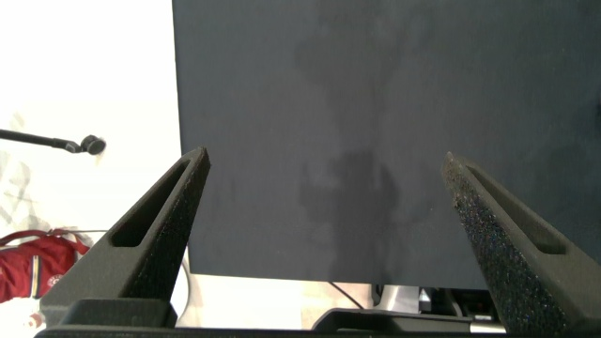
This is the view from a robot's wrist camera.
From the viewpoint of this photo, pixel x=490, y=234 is 3.6 in away.
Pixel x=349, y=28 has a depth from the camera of 15.9 in.
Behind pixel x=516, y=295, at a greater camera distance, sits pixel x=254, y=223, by 14.4 in.
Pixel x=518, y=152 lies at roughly 14.9 in from the camera.
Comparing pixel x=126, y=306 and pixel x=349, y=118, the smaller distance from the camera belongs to pixel x=126, y=306.
